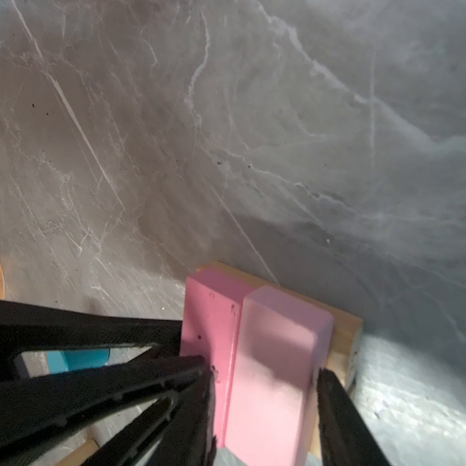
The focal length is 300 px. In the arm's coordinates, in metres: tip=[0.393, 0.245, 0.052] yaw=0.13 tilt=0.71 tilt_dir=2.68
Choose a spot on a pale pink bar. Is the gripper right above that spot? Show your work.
Pale pink bar: pixel (279, 341)
Spot straight below the gripper: (275, 375)
Gap right in the picture: about 0.002 m
Gap up in the picture: about 0.012 m
Picture right, in the arm's axes = (cos(yaw), sin(yaw)) = (cos(0.13), sin(0.13)) = (0.992, 0.130)
Picture up, in the arm's axes = (-sin(yaw), cos(yaw)) = (-0.130, 0.992)
Move = gap right * picture right + gap up * picture up = 0.002 * (0.992, 0.130) + 0.012 * (-0.130, 0.992) = (0.000, 0.012) m
New position = tip + move = (0.393, 0.245) + (0.000, 0.012) = (0.393, 0.257) m
Length of the move = sqrt(0.000^2 + 0.012^2) = 0.012 m
Lined up (within 0.02 m)? 0.012 < 0.02, so yes
